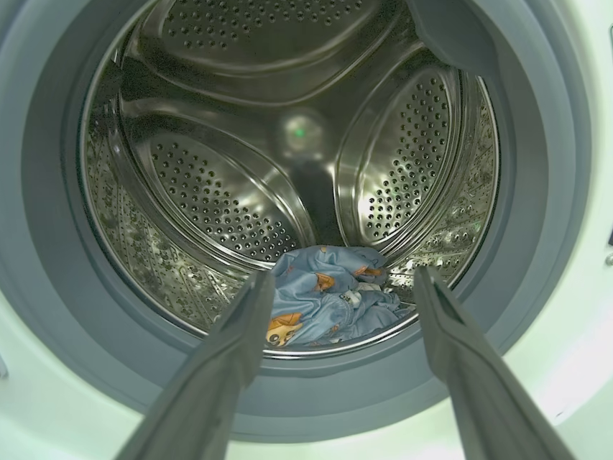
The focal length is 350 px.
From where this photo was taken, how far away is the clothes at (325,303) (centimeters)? about 36.1 centimeters
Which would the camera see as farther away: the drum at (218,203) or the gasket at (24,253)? the drum
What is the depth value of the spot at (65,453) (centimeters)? about 24.8 centimeters
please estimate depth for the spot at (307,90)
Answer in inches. about 18.6 inches
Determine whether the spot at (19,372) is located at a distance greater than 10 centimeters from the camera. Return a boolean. true
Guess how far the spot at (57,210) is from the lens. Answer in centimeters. about 20.2 centimeters
